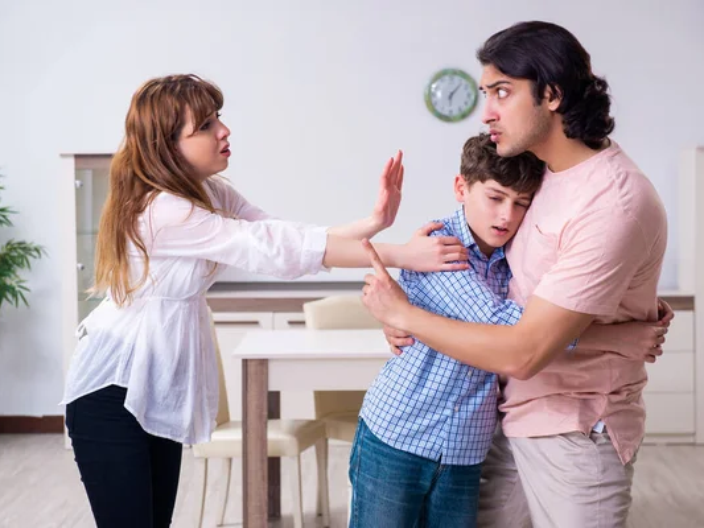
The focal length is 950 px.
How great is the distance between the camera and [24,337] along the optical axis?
5.44 meters

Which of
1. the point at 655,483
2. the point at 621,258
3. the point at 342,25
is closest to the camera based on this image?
the point at 621,258

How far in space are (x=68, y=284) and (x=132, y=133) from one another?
3081 millimetres

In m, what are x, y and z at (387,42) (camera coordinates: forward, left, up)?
(5.35, -0.20, 1.25)

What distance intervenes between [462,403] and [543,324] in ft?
0.92

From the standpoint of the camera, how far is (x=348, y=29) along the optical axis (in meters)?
5.35

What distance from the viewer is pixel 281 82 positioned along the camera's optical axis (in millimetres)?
5376

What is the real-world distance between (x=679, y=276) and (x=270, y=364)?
9.36 ft

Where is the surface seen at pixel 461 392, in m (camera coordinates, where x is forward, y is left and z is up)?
(1.80, -0.21, -0.25)

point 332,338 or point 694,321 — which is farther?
point 694,321

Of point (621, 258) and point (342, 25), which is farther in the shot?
point (342, 25)

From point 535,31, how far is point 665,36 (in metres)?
4.02

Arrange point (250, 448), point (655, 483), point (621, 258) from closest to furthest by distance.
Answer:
point (621, 258) → point (250, 448) → point (655, 483)

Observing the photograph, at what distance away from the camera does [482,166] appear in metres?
1.82

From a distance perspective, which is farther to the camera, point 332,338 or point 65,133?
point 65,133

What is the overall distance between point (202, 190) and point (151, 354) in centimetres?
39

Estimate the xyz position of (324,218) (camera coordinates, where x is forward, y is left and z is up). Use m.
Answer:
(5.40, 0.16, 0.26)

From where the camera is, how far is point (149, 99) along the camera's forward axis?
2146 mm

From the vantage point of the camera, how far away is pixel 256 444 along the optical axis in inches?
121

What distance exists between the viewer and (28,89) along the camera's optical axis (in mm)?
5397

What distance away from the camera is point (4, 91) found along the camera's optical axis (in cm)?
539

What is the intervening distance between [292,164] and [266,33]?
75cm

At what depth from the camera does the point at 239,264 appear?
2073mm
